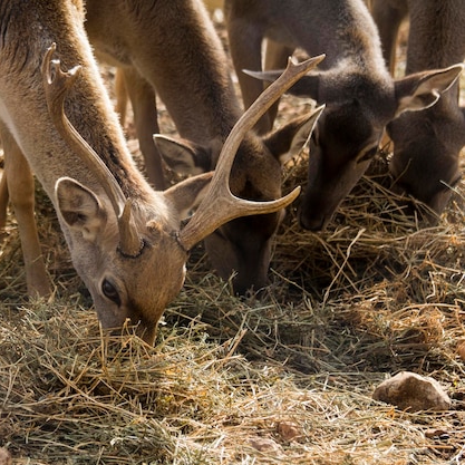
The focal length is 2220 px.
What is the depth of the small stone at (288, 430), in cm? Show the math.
Edges: (276, 432), (301, 432)
Real size ≈ 12.3 cm
Size in the image = 301 - 276 = 25 px
Depth = focal length * real size / size in the image = 2220 * 12.3 / 25 = 1092.2 cm
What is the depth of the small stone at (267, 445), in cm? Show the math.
Edges: (249, 442), (281, 448)
Real size ≈ 15.3 cm
Size in the image = sqrt((281 - 249)^2 + (448 - 442)^2) = 33 px
Depth = focal length * real size / size in the image = 2220 * 15.3 / 33 = 1029.3 cm
